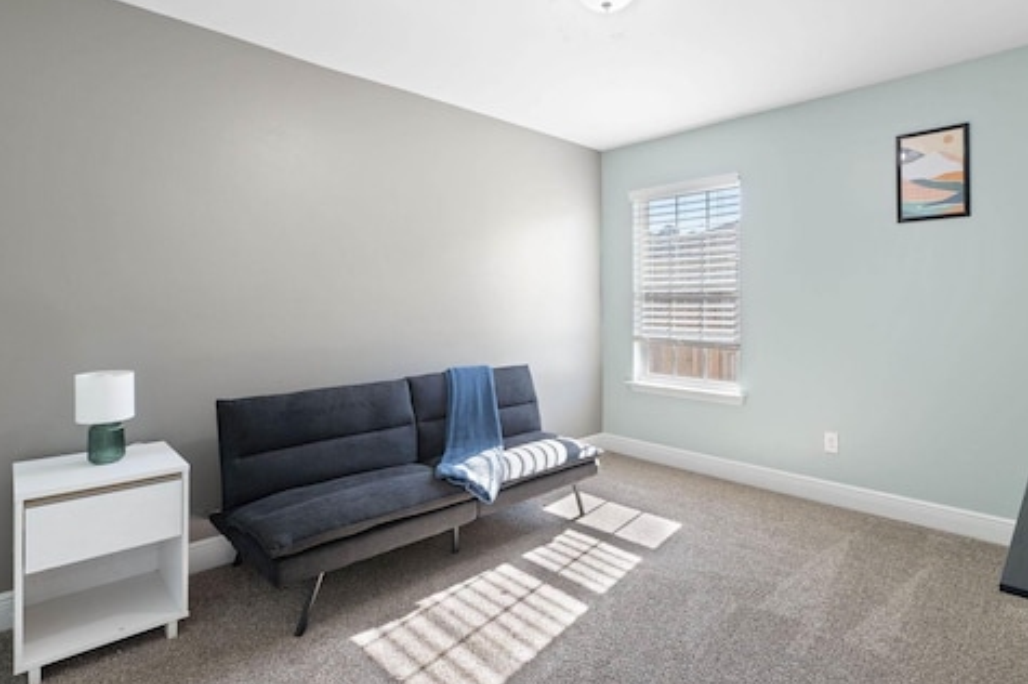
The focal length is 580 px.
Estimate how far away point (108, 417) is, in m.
2.158
